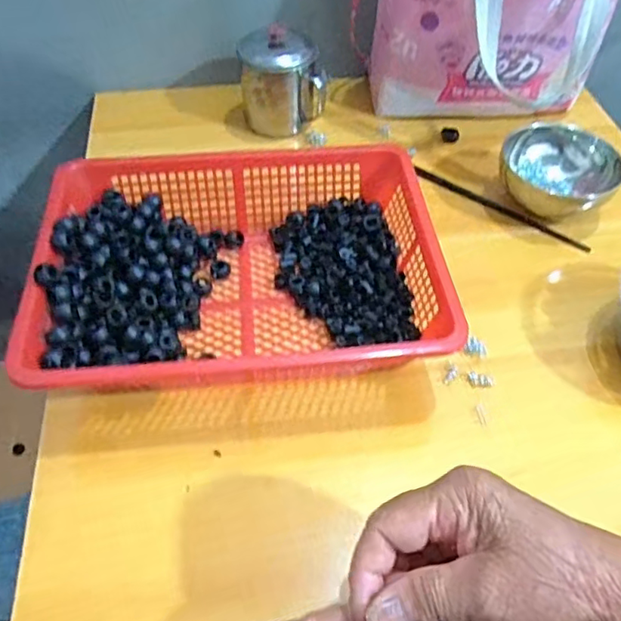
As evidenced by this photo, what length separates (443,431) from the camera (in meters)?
0.419

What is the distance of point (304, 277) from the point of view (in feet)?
1.611

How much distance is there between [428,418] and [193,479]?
174 mm

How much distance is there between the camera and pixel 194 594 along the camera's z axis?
35.0 cm

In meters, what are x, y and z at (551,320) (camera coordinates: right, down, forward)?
(0.204, 0.009, 0.485)

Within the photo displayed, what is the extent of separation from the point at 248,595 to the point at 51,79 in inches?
24.44

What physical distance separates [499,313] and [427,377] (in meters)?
0.103

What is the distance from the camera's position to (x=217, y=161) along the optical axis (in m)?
0.502

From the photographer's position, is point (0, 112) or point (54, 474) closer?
point (54, 474)

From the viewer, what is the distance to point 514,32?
560 mm

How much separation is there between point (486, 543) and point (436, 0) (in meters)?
0.496

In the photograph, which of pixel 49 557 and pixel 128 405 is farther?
pixel 128 405

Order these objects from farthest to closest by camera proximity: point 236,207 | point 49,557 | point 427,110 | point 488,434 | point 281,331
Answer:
point 427,110, point 236,207, point 281,331, point 488,434, point 49,557

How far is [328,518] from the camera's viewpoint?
0.378 m

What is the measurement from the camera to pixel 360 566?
0.882 ft

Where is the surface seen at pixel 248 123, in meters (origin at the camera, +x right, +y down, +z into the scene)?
(-0.071, -0.212, 0.652)

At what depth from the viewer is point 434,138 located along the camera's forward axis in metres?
0.641

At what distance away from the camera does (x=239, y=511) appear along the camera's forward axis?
1.253 ft

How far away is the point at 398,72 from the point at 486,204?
17.7 centimetres

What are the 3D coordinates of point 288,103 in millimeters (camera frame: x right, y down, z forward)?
(-23, -220, 612)

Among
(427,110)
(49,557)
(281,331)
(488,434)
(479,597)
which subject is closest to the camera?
(479,597)

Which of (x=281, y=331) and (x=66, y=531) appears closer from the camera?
(x=66, y=531)

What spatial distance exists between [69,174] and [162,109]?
0.780 feet
